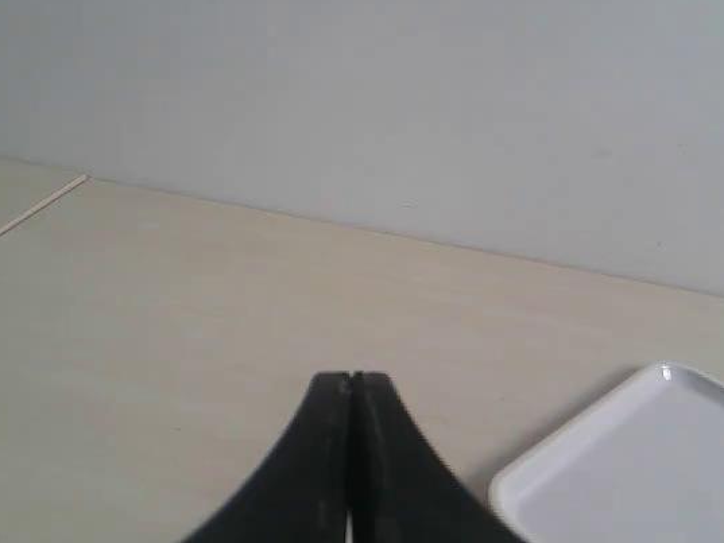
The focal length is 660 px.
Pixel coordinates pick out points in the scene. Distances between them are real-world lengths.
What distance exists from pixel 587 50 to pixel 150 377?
1.409ft

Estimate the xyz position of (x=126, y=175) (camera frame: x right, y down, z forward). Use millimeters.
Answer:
(-251, -102, 700)

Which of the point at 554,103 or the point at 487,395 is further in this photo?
the point at 554,103

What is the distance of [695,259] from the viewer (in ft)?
2.112

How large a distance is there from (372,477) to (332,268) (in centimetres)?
52.1

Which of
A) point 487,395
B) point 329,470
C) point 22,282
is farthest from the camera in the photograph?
point 22,282

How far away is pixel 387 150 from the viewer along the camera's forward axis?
2.076 ft

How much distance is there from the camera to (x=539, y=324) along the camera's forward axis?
1.863ft

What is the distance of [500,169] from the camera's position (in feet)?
2.051

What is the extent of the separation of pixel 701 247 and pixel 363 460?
633 millimetres

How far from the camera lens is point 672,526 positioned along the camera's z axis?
15.21 inches

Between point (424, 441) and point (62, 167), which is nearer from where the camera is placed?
point (424, 441)

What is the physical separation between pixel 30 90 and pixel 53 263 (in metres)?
0.226

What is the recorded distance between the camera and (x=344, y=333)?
0.513 metres

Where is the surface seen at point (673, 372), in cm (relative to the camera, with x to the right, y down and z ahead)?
(23.7, 7.6, 51.7)

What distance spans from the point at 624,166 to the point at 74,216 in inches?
20.11

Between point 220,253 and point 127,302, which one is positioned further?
point 220,253

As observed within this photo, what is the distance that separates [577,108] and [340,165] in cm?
22.4

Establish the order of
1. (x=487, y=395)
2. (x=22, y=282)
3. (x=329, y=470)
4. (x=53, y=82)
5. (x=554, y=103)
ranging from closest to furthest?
(x=329, y=470) < (x=487, y=395) < (x=22, y=282) < (x=554, y=103) < (x=53, y=82)

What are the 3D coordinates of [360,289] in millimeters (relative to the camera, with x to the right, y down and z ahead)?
(-1, 15, 578)

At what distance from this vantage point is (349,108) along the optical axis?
2.021 feet

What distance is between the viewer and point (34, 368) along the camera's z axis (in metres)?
0.430

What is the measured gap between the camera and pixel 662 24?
534 mm
